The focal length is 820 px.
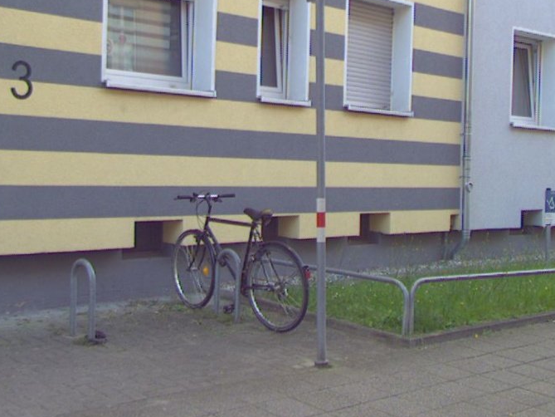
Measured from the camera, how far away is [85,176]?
7.11m

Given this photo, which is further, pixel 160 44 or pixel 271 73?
pixel 271 73

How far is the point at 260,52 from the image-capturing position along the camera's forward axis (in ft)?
27.7

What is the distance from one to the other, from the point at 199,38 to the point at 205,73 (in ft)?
1.17

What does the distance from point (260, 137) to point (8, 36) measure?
2.86 meters

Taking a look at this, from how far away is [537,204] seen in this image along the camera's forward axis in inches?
484

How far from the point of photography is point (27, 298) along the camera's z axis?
22.8 feet

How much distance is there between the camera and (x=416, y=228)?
412 inches

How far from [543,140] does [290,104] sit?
5106 mm

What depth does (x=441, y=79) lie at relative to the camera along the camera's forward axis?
10.7m

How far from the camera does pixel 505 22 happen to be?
11568 mm

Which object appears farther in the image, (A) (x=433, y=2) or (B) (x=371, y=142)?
(A) (x=433, y=2)

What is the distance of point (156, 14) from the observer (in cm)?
813

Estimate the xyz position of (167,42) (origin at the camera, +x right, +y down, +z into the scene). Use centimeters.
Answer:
(-113, -164, 837)

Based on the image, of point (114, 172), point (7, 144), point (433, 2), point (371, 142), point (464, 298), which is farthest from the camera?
point (433, 2)

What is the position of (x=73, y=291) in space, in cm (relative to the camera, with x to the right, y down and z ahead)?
(-154, 60, 616)

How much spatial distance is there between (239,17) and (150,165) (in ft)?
5.81

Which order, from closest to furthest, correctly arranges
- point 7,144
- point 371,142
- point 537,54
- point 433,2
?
point 7,144 < point 371,142 < point 433,2 < point 537,54

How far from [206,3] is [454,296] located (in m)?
3.62

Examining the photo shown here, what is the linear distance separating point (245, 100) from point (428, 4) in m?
3.31

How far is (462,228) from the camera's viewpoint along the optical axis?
11.4m

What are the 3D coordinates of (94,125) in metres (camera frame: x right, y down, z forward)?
(-1.61, -0.70, 7.14)

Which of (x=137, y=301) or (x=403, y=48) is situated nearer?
(x=137, y=301)
